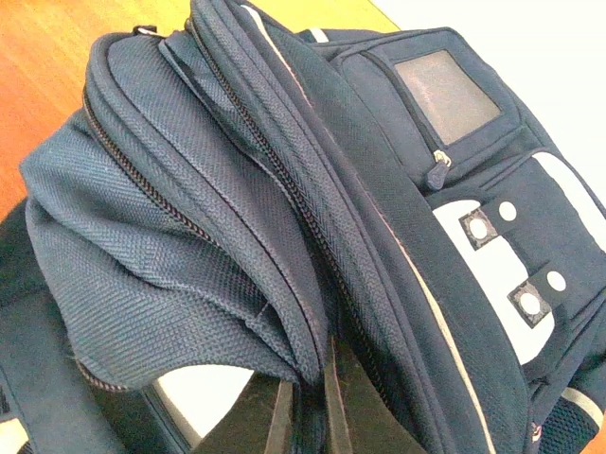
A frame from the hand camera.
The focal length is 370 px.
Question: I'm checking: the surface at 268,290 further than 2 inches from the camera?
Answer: yes

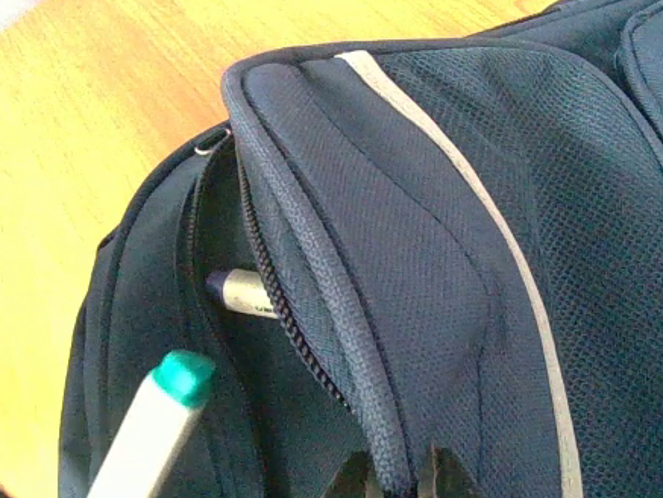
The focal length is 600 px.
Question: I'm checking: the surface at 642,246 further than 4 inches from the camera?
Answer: yes

